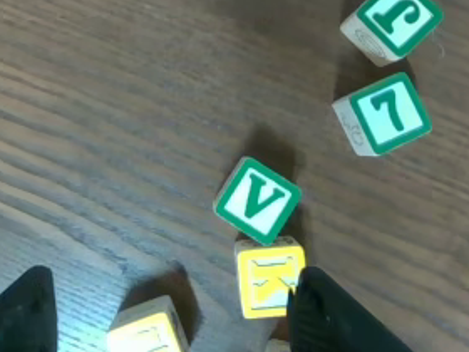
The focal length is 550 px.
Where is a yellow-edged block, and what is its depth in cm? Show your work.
Pixel: (270, 265)
Opposite edges: (269, 247), (276, 315)
Span in pixels = √((276 − 269)² + (315 − 247)²) = 68 px
Physical span ≈ 3.0 cm
Depth = focal length × physical span / span in pixels = 550 × 3.0 / 68 = 24.3 cm
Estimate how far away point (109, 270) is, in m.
0.279
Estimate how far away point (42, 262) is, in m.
0.281
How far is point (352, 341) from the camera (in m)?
0.068
